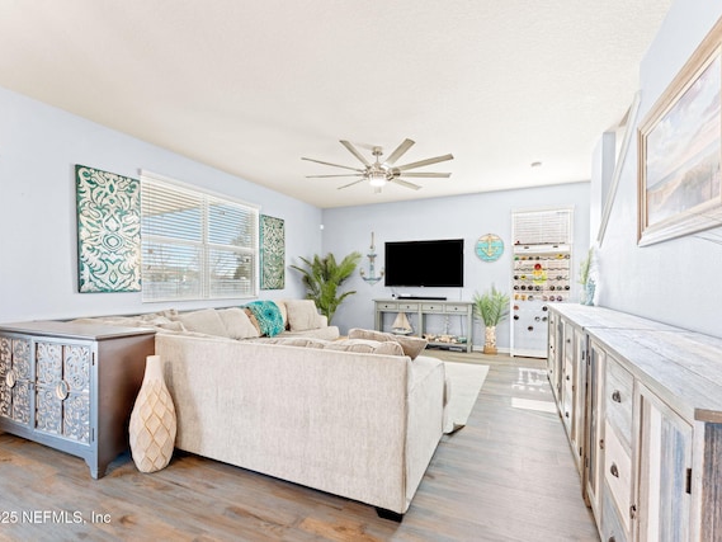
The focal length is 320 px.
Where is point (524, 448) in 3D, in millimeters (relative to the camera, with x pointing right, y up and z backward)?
(1153, -1243, -2214)

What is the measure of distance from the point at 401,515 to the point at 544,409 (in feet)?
6.41

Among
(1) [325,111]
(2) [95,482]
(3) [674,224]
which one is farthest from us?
(1) [325,111]

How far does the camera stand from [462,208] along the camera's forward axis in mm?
5489

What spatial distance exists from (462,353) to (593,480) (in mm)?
3740

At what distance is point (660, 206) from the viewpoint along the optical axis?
1.72 m

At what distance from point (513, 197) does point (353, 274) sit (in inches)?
125

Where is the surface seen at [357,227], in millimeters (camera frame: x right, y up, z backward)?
(-50, 846, -6383)

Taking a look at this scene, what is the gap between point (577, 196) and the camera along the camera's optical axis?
4.70m

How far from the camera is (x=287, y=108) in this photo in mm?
2778

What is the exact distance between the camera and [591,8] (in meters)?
1.67

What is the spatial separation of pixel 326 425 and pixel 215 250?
3486 millimetres

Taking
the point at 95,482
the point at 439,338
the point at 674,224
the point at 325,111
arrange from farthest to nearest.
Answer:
the point at 439,338
the point at 325,111
the point at 95,482
the point at 674,224

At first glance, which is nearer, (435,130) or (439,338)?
(435,130)

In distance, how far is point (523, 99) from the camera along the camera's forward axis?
2525mm

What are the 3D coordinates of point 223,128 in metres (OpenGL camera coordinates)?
(-1.31, 1.37, -3.20)

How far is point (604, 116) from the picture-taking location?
107 inches

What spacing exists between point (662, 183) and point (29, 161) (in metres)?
4.50

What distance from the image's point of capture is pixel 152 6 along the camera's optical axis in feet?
5.85

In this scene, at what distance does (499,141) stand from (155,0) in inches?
116

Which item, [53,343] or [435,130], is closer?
[53,343]

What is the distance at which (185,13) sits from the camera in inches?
71.7

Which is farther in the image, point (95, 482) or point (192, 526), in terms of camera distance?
point (95, 482)
